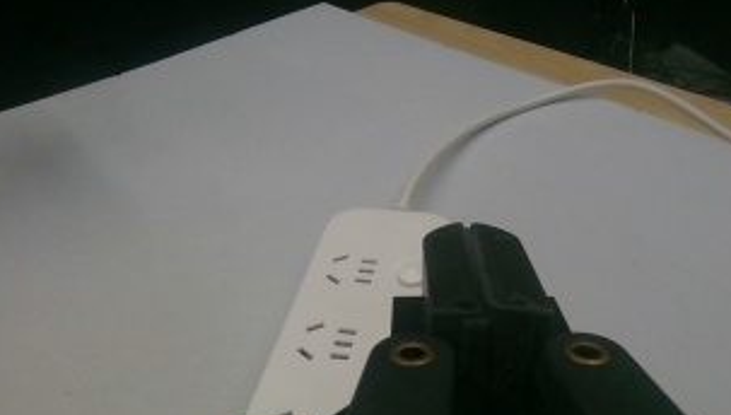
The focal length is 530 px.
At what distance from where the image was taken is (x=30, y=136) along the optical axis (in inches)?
17.40

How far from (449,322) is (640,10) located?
89.12 inches

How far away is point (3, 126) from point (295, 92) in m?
0.238

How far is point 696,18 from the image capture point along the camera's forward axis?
1.841m

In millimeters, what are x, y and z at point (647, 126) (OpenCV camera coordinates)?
(216, -62, 387)

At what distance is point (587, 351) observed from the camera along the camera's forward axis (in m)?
0.069

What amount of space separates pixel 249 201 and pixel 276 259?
6.2cm

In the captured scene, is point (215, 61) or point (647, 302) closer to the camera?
point (647, 302)

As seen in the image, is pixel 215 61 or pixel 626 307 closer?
pixel 626 307

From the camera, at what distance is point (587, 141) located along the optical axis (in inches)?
14.88

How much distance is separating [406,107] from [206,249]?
0.205m

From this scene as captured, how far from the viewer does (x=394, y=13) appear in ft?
2.201

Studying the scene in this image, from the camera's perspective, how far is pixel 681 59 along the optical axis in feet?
6.603

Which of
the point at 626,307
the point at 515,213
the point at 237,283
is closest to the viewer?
the point at 626,307

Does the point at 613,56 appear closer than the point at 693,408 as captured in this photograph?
No

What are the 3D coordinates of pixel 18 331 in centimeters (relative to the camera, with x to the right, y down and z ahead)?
(-17.7, 6.4, 27.9)

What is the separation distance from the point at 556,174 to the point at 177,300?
24.8 cm

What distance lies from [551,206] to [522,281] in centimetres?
25.7

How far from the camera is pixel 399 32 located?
570mm

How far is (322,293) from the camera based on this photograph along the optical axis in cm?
24.2

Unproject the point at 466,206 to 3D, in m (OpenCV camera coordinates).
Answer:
(0.065, -0.001, 0.330)

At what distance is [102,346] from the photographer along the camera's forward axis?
0.876 feet

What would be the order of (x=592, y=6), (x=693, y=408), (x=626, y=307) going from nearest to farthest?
(x=693, y=408) → (x=626, y=307) → (x=592, y=6)
